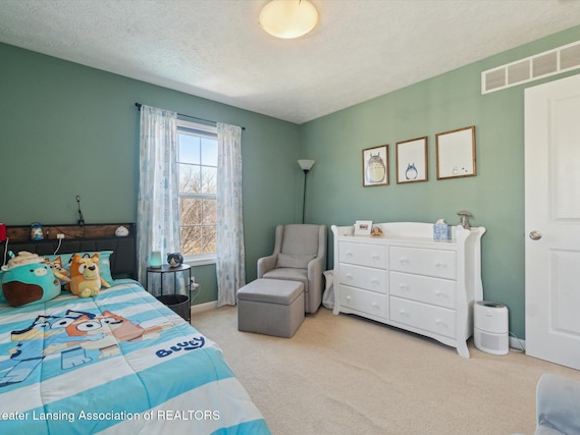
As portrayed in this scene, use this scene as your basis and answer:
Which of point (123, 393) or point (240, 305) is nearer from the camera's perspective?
point (123, 393)

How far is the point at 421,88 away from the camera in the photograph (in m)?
2.94

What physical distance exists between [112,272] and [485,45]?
12.8 feet

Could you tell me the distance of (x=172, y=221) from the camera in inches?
117

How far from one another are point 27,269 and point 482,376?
3.26 metres

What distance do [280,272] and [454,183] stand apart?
6.76 feet

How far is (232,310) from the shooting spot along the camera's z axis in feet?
10.7

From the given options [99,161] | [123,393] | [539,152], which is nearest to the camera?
[123,393]

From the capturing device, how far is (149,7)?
5.94ft

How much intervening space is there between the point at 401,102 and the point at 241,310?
285 cm

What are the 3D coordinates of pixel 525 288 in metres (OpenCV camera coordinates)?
(1.91, 0.58, 2.27)

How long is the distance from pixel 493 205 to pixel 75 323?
3.24 meters

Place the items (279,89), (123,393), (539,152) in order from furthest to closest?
(279,89)
(539,152)
(123,393)

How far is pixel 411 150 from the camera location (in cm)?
303

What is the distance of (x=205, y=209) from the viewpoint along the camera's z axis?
3.42m

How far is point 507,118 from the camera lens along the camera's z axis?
242 cm

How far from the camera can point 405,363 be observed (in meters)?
2.15

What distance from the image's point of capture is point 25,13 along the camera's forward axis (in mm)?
1854

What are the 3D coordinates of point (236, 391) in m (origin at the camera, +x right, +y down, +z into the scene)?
(-0.21, 0.67, 1.03)

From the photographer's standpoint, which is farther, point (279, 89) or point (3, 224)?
point (279, 89)

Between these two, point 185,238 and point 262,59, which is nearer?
point 262,59

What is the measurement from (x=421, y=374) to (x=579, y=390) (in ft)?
3.96

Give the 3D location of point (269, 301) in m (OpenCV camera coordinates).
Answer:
(-0.20, 0.79, 2.57)
